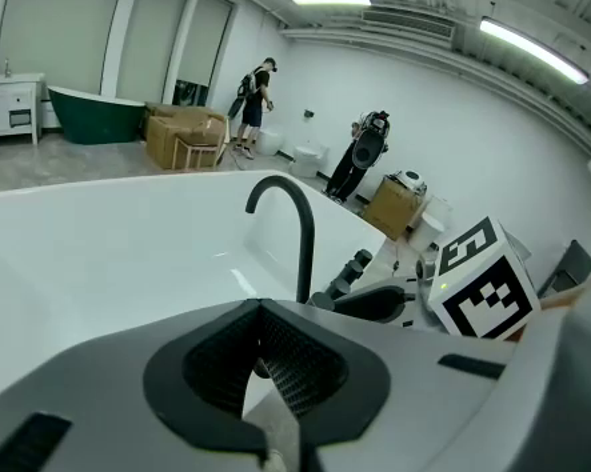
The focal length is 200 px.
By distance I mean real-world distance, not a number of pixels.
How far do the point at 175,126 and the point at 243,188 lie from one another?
4.794ft

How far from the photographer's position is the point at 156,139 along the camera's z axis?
1661 mm

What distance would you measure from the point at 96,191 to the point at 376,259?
2234 millimetres

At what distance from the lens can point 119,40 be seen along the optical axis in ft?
3.940

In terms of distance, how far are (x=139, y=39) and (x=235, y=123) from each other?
2.329 meters

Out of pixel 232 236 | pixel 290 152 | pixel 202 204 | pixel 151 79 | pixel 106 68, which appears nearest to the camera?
pixel 202 204

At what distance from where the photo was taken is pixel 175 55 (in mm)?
1916

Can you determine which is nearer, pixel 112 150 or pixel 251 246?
pixel 251 246

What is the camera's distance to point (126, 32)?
1211 millimetres

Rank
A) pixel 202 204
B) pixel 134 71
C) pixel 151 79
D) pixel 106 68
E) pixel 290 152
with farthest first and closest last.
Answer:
1. pixel 290 152
2. pixel 151 79
3. pixel 134 71
4. pixel 106 68
5. pixel 202 204

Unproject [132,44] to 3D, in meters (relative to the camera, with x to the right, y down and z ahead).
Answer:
(-2.171, -2.597, 1.408)

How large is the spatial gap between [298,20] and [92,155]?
14.040 ft

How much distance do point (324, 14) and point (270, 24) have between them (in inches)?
44.09

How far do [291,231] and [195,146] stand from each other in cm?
124.7

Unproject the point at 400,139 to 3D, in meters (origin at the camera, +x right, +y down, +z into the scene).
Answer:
(1.751, -1.467, 2.907)

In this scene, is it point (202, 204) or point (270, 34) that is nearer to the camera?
point (202, 204)

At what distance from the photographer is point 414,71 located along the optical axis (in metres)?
2.386

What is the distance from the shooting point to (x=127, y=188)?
0.530 metres

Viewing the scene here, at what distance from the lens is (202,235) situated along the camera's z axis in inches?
36.40

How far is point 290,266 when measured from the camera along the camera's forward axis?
3.823ft

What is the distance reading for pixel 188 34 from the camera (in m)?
1.868

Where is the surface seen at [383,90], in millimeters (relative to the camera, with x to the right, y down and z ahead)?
(1558, -2295, 2725)

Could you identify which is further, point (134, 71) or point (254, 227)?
point (134, 71)
